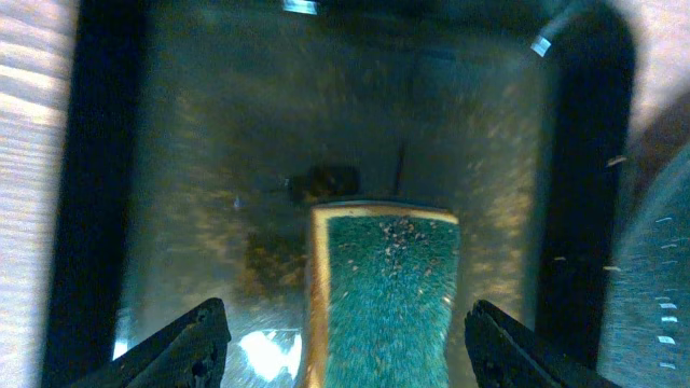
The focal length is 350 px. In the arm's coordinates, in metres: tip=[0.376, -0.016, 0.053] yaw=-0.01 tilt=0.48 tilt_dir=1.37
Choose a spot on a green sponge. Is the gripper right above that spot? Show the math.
Green sponge: pixel (384, 244)
Going straight down, the gripper lands at: (338, 294)
Gap right in the picture ≈ 0.016 m
Gap up in the picture ≈ 0.017 m
Picture right, in the arm's axes = (cos(yaw), sin(yaw)) = (cos(-0.01), sin(-0.01)) = (1.000, -0.010)
Picture up, in the arm's axes = (-sin(yaw), cos(yaw)) = (0.010, 1.000)
Move = gap right × picture right + gap up × picture up = 0.016 × (1.000, -0.010) + 0.017 × (0.010, 1.000) = (0.016, 0.017) m
Goal = tip + move = (0.376, -0.016) + (0.016, 0.017) = (0.392, 0.001) m
Distance to move = √(0.016² + 0.017²) = 0.023 m
Lined up (within 0.02 m)? 0.023 ≥ 0.02, so no
